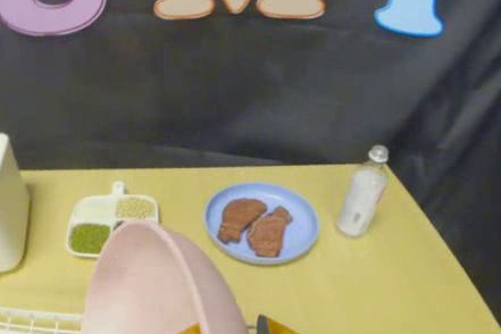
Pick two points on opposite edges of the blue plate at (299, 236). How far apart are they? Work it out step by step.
True size: about 19.2 cm
Opposite edges: (206, 223), (317, 223)
Size in pixels = 317 - 206 = 111 px
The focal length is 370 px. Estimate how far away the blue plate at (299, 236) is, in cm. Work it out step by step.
Distance = focal length * true size / size in pixels = 370 * 19.2 / 111 = 64.0 cm
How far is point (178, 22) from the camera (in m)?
0.671
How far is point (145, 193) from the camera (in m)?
0.700
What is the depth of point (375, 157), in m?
0.549
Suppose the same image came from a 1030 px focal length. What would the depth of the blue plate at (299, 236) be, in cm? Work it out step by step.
Distance = focal length * true size / size in pixels = 1030 * 19.2 / 111 = 178.2 cm
